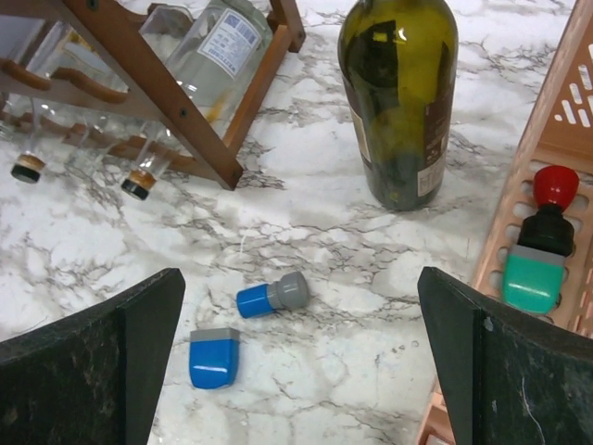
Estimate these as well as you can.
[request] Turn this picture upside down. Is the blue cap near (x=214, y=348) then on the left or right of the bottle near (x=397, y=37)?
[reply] right
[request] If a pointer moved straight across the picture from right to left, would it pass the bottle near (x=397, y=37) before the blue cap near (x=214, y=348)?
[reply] yes
